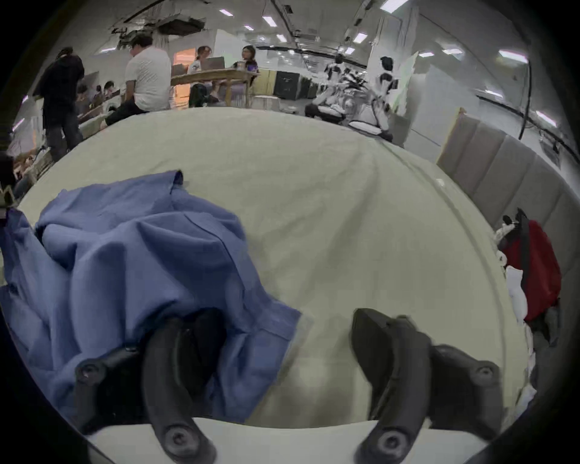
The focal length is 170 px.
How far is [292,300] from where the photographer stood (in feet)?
0.367

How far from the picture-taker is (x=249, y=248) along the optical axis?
0.136m

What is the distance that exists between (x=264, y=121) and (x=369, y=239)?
48.6 centimetres

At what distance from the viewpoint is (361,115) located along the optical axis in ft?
8.397

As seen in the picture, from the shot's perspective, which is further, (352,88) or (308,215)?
(352,88)

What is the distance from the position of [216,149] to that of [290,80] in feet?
24.581

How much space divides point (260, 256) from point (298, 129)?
438 millimetres

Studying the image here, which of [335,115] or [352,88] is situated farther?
[335,115]

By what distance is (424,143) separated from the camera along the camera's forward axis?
190.4 centimetres

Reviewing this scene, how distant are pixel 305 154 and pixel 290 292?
25.6 centimetres

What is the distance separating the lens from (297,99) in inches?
227.96

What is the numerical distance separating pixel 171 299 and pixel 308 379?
0.297ft

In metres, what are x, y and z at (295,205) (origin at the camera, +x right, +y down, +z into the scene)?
(0.006, -0.029, 0.182)

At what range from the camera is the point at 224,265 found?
0.095 meters

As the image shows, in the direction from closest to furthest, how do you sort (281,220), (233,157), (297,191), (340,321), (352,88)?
(340,321) → (281,220) → (297,191) → (233,157) → (352,88)

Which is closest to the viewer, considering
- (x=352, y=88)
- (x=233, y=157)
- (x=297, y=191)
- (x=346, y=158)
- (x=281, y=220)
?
(x=281, y=220)

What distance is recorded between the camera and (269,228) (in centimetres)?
15.4

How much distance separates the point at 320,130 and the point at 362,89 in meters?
2.445

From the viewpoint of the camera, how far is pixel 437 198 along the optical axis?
29.6cm

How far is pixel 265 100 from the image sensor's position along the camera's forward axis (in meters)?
1.737

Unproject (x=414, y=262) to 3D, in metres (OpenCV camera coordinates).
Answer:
(0.135, 0.033, 0.152)

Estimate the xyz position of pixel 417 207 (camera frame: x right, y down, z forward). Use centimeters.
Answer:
(21.4, -4.1, 23.7)

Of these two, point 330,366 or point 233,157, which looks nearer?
point 330,366
